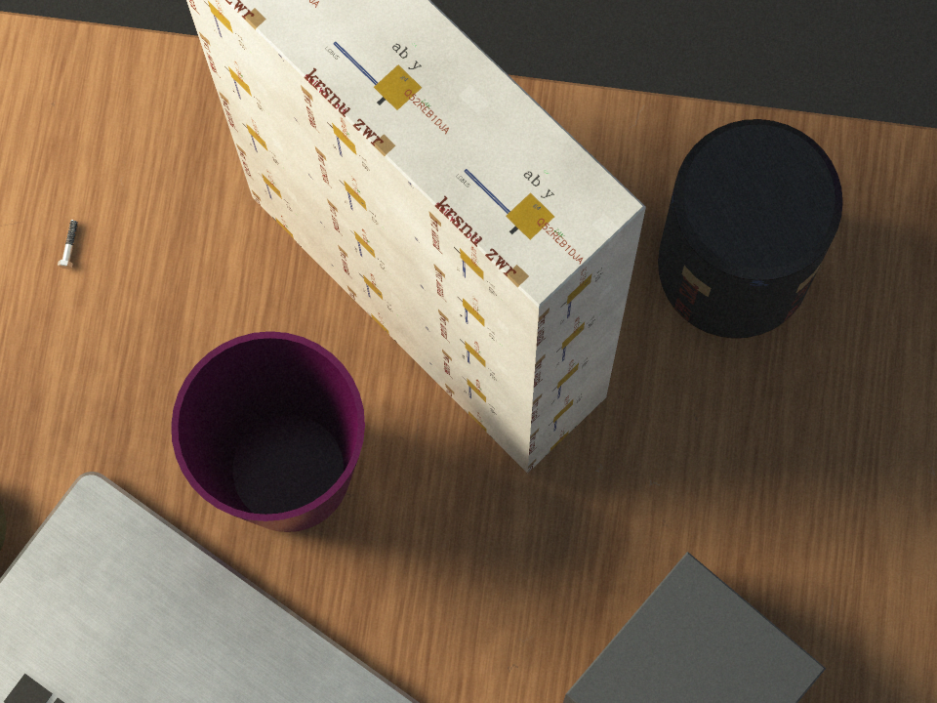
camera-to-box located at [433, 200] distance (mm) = 802
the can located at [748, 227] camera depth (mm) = 996
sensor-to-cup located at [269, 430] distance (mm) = 1085
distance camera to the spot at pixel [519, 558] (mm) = 1073
